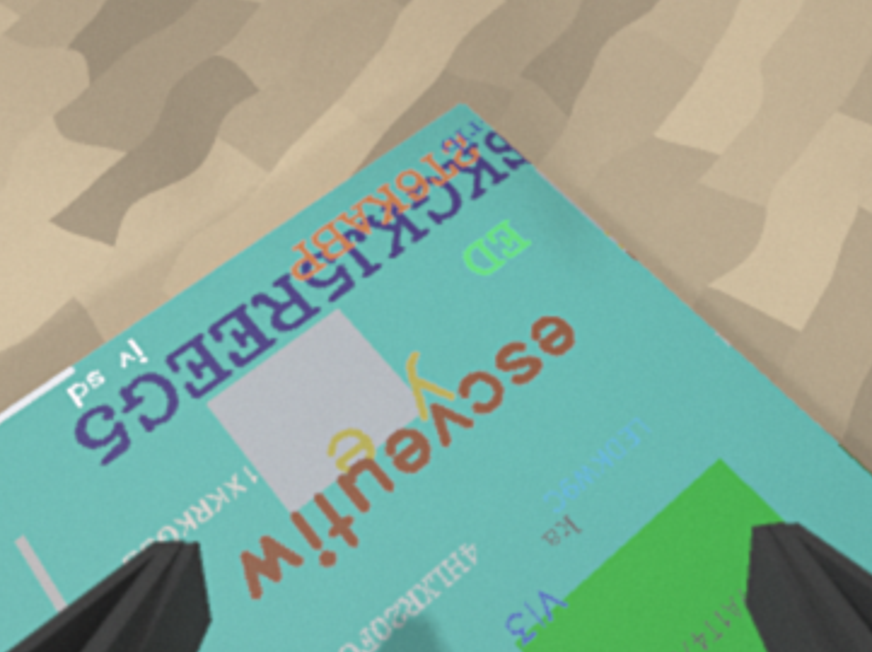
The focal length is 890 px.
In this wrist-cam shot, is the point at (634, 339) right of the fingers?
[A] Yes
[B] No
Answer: [A] Yes
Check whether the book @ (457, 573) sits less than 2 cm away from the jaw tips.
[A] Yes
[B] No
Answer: [B] No
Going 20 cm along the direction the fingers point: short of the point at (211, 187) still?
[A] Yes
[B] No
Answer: [B] No
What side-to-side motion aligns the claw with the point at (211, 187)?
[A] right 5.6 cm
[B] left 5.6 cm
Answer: [B] left 5.6 cm
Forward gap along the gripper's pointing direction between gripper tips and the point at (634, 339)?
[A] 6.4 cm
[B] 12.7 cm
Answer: [A] 6.4 cm
